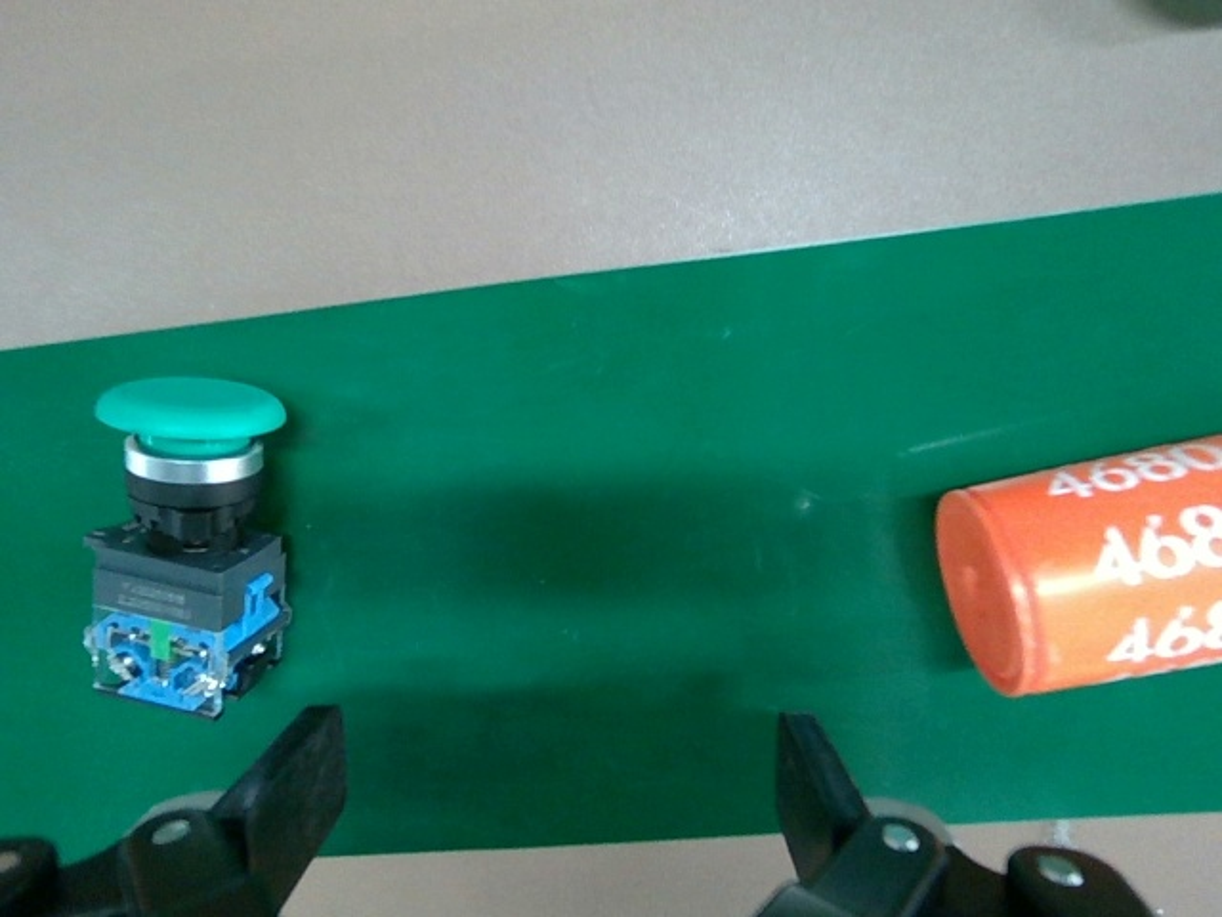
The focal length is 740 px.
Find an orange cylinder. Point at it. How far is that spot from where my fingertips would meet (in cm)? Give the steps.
Where the fingertips would meet: at (567, 730), depth: about 16.4 cm
Orange cylinder: at (1079, 568), depth: about 15.1 cm
Ahead = object depth - fingertip depth = 15.1 - 16.4 = -1.3 cm
Right of the fingertips: about 10.6 cm
Down from the fingertips: about -3.8 cm
Distance = sqrt(ahead^2 + right^2 + down^2) = sqrt((-1.3)^2 + 10.6^2 + (-3.8)^2) = 11.3 cm
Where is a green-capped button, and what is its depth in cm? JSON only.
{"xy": [180, 415], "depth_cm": 16.4}
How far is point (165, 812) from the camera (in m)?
0.110
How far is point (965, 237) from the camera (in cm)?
17.0
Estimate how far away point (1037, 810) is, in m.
0.183
